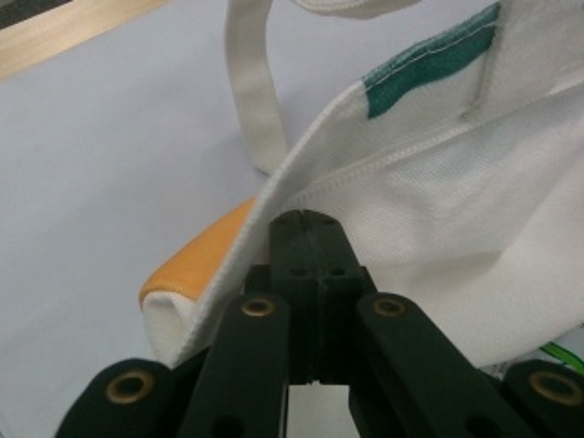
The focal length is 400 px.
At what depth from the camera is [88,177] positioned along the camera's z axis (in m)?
0.22

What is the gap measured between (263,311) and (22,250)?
18.3 centimetres

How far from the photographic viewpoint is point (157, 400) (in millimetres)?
53

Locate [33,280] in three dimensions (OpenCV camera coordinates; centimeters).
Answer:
(-12.9, 3.1, 18.8)

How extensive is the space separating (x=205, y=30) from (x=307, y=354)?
27.2 cm

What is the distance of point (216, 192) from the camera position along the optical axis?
0.23 metres

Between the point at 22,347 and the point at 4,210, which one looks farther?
the point at 4,210

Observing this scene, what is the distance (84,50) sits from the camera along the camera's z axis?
26.1 cm

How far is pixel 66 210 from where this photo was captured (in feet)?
0.68

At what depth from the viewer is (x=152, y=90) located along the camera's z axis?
0.828ft

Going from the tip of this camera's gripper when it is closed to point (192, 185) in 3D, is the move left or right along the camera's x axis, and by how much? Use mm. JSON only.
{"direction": "left", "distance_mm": 59}

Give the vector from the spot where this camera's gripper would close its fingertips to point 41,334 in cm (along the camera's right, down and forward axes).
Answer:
(-12.0, 4.7, 6.4)

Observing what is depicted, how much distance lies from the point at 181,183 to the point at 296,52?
136 millimetres

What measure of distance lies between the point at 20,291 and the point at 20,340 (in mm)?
24

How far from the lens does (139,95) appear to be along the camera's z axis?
0.25m

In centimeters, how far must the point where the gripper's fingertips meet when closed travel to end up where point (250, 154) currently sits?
12.5

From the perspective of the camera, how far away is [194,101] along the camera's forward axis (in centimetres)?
25.3

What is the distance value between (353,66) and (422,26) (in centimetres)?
7.9

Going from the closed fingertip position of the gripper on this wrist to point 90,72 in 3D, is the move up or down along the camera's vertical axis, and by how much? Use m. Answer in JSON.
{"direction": "up", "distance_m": 0.105}

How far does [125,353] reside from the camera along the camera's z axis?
0.18 metres

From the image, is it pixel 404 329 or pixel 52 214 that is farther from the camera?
pixel 52 214

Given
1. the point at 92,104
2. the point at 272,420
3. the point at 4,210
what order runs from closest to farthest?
the point at 272,420 → the point at 4,210 → the point at 92,104

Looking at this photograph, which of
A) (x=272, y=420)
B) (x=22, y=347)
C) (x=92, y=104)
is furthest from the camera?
(x=92, y=104)

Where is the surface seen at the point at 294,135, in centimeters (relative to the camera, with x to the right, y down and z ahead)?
(0.1, -5.3, 25.4)

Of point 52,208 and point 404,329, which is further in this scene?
point 52,208

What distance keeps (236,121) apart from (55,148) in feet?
0.36

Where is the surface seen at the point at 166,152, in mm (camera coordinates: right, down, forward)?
(-75, -40, 233)
